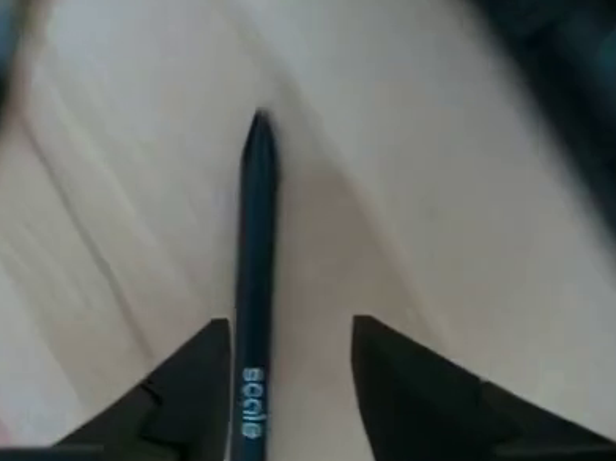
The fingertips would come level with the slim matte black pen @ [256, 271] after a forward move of 18mm.
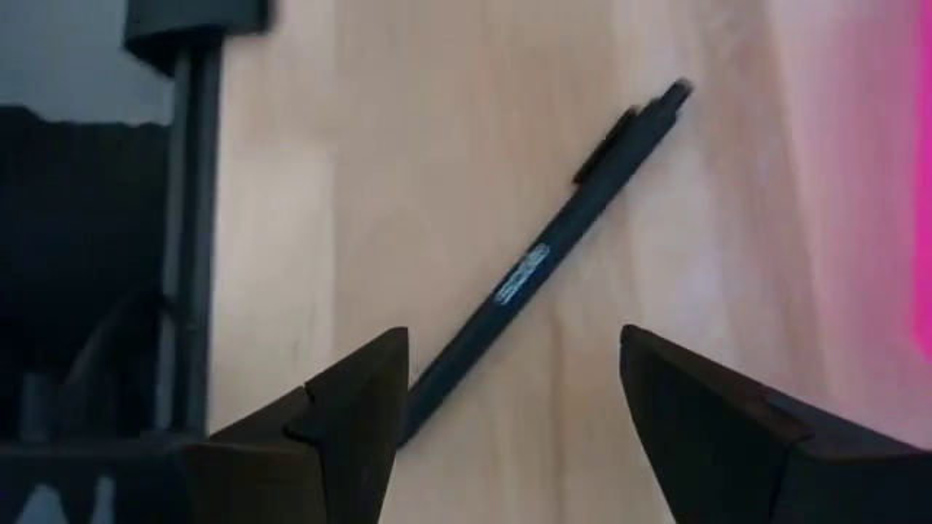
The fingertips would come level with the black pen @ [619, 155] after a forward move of 38mm.
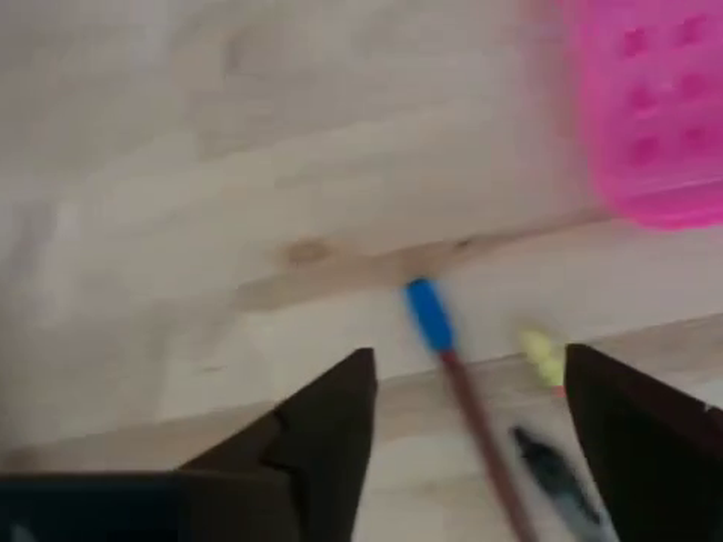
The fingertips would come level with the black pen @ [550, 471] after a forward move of 53mm.
